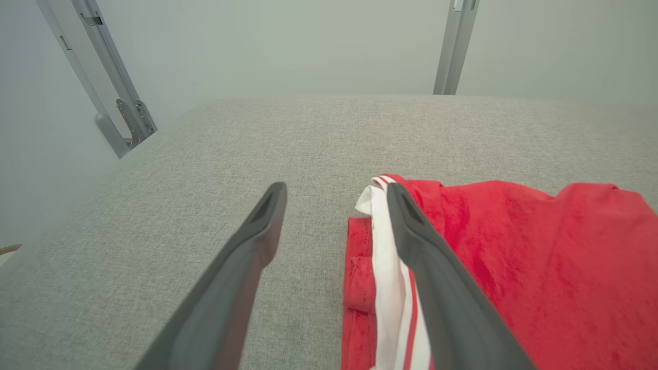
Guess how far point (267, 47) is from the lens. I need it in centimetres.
It's 64.0cm away.
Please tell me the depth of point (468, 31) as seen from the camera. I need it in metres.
Roughly 0.596m from the viewpoint.
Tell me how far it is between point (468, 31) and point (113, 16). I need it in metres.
0.876m or so.
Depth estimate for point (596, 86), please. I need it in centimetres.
The depth is 65.8cm.
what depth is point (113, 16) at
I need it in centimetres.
I'd estimate 59.9cm.
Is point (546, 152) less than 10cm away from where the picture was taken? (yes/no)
no
